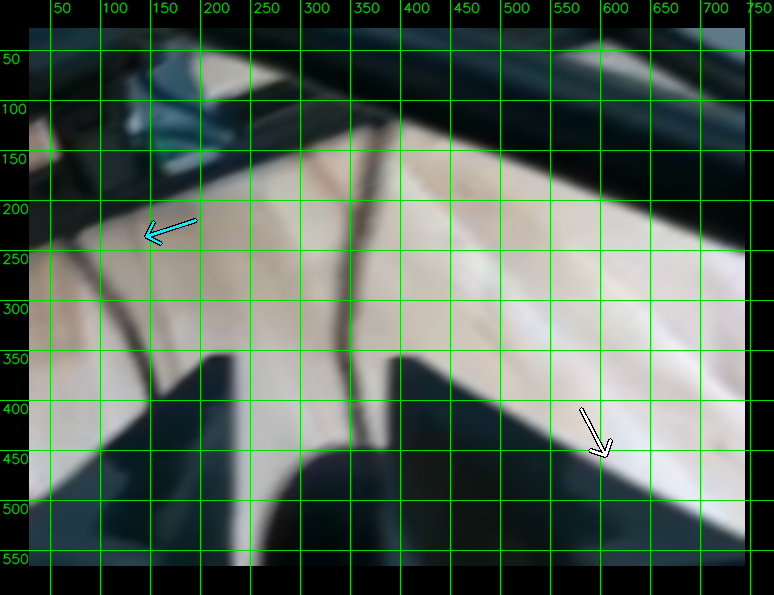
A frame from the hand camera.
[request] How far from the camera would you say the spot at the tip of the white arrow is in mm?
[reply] 342 mm
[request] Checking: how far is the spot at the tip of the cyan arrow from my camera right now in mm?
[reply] 477 mm
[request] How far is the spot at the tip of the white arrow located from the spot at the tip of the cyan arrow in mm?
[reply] 296 mm
